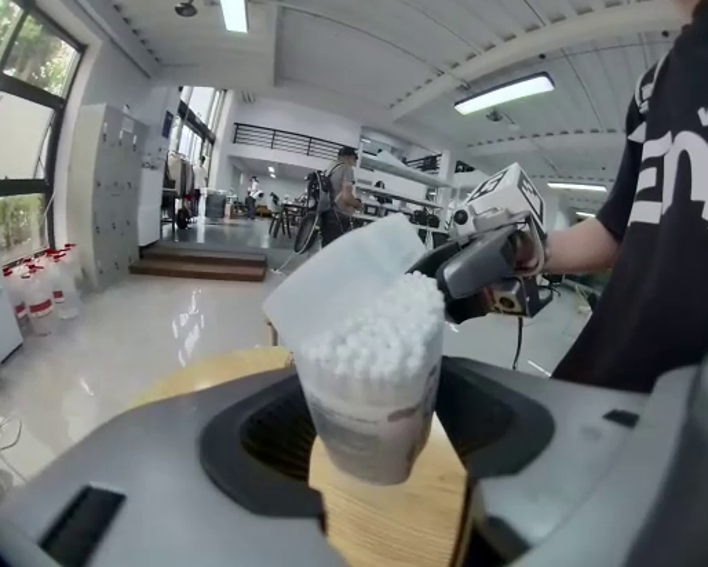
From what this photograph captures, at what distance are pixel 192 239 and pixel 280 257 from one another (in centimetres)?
164.5

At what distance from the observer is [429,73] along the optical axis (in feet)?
5.463

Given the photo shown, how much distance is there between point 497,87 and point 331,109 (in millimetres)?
2542

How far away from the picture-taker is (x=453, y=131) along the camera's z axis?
9.796 ft

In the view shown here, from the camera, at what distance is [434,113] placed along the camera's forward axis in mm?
2574

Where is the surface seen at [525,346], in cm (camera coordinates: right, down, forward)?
(200.6, 81.5, 198.2)

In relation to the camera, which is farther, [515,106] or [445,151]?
[445,151]

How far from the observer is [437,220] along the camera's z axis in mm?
3554

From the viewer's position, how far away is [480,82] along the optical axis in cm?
149.1

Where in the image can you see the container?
[373, 398]

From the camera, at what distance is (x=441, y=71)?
5.100 feet

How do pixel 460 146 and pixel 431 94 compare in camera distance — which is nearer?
pixel 431 94

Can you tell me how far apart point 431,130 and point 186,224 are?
17.438 feet

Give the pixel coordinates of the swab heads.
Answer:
[378, 334]

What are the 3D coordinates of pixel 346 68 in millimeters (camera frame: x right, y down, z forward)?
(-172, -2746, 1873)

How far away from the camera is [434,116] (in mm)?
2647

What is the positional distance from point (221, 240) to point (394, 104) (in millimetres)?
3728

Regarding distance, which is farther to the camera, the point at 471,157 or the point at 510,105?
the point at 471,157

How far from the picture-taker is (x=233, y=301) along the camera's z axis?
212.3 centimetres
